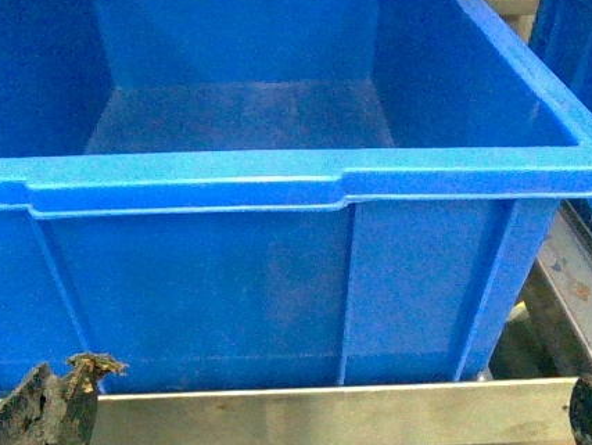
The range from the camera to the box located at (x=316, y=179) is 20.5 centimetres.
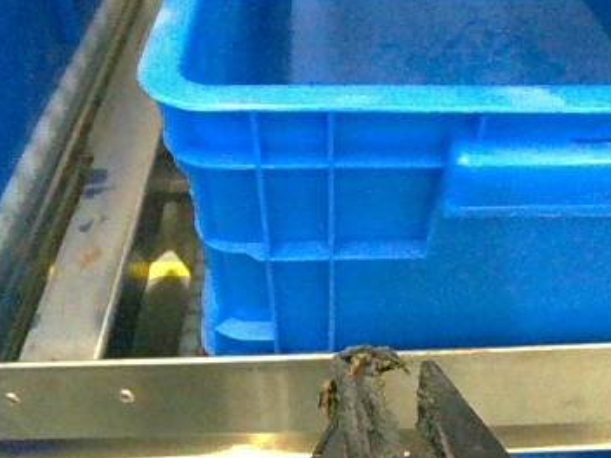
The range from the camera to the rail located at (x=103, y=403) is 34.4 centimetres.
